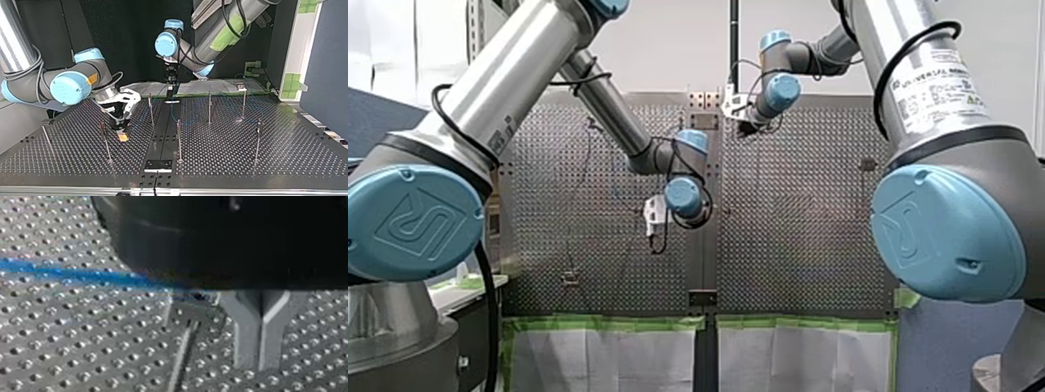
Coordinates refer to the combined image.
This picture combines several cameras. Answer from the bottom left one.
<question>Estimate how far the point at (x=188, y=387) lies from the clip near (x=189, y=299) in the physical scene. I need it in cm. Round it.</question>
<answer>14 centimetres</answer>
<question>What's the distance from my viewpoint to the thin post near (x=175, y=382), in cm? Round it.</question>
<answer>32 centimetres</answer>
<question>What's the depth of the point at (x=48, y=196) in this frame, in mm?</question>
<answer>565 millimetres</answer>
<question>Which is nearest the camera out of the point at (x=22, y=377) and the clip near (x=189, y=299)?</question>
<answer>the clip near (x=189, y=299)</answer>
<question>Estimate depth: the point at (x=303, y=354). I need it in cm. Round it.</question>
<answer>45 centimetres</answer>
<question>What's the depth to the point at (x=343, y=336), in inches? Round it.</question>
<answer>19 inches</answer>
